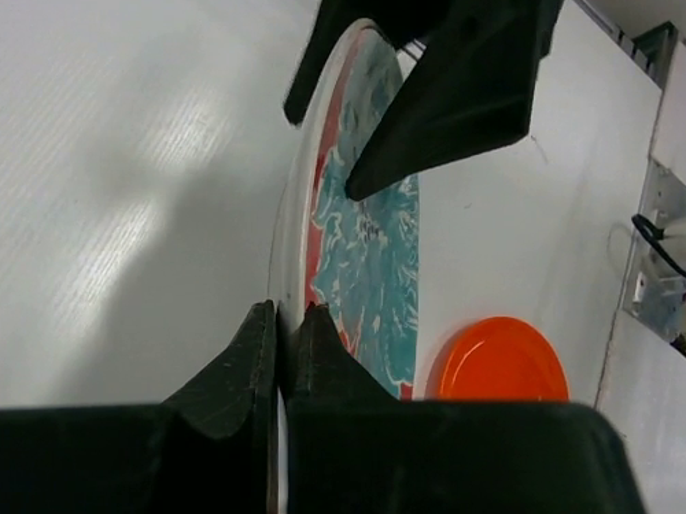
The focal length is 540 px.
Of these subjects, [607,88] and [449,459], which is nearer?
[449,459]

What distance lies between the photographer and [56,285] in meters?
0.32

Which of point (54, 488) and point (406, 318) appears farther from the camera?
point (406, 318)

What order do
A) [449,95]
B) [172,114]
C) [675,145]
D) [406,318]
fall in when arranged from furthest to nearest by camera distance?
[675,145], [172,114], [406,318], [449,95]

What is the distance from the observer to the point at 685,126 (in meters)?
0.69

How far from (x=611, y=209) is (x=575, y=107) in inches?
4.70

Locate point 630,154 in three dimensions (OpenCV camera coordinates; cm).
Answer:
(33.7, -12.1, 63.8)

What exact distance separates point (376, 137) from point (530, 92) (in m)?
0.07

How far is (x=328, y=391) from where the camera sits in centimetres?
8.6

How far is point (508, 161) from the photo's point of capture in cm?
53.5

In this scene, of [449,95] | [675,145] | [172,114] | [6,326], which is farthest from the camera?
[675,145]

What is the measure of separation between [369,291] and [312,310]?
4.15 inches

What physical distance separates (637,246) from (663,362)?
0.429 feet

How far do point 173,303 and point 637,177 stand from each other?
0.55m

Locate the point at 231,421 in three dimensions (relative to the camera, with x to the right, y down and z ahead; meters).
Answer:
(-0.015, 0.022, 0.071)

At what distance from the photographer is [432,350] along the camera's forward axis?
455 mm

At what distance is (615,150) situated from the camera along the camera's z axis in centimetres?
62.4

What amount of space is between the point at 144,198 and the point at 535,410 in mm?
357

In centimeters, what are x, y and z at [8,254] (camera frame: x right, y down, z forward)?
(-20.0, -0.2, 31.2)

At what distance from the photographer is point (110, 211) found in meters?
0.34

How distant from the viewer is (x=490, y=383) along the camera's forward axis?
474 millimetres

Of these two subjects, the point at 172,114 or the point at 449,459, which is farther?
the point at 172,114

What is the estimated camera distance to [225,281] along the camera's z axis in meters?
0.38
